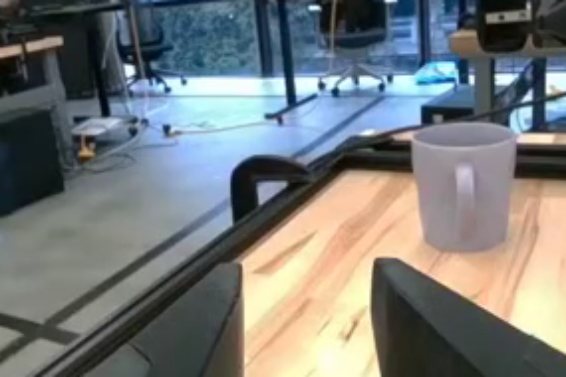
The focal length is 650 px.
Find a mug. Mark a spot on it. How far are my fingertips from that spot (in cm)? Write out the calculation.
Where the fingertips would meet: pixel (304, 289), depth ≈ 11.0 cm
Mug: pixel (461, 151), depth ≈ 54.6 cm
Ahead = object depth - fingertip depth = 54.6 - 11.0 = 43.6 cm
Right of the fingertips ≈ 17.4 cm
Down from the fingertips ≈ -4.0 cm
Distance = √(ahead² + right² + down²) = √(43.6² + 17.4² + (-4.0)²) = 47.1 cm
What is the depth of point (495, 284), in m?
0.509
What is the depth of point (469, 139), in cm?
60.9
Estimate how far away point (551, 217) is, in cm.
62.2
